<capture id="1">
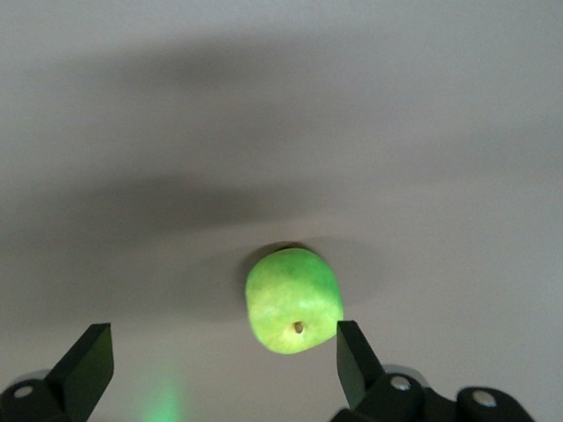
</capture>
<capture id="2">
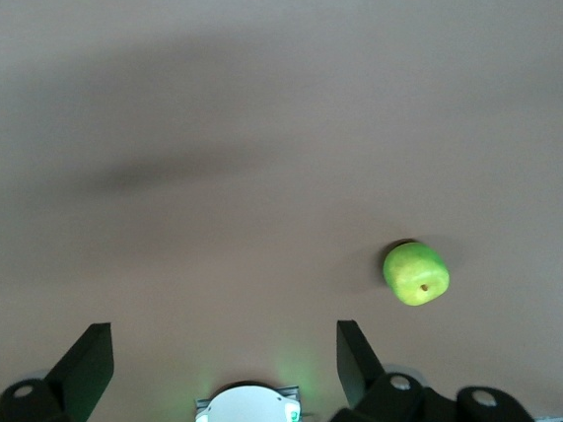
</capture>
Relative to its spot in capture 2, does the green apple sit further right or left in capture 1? Left
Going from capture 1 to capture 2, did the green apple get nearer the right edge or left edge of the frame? Right edge
